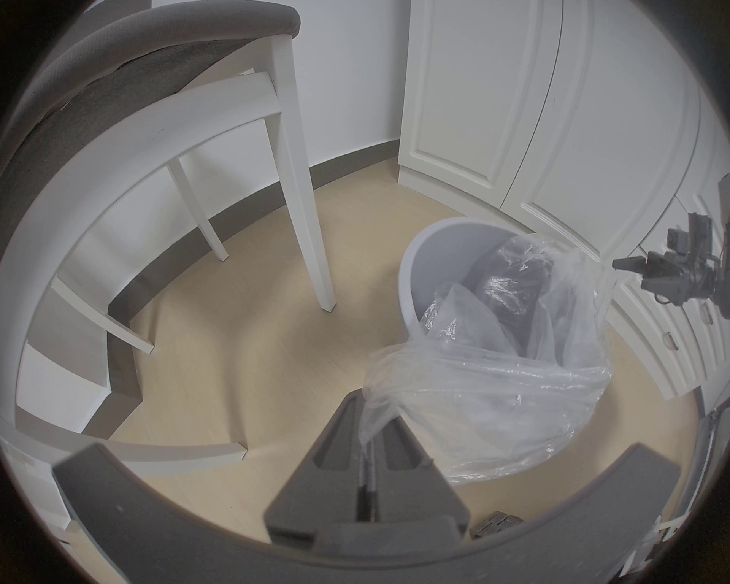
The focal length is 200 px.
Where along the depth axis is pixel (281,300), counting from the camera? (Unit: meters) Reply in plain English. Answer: 0.423 m.
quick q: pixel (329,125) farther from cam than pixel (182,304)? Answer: yes
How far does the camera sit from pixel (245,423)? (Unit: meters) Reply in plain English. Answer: Somewhere near 0.280 m.
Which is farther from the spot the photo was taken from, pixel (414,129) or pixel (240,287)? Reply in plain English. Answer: The more distant is pixel (414,129).
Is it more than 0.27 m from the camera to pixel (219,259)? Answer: yes
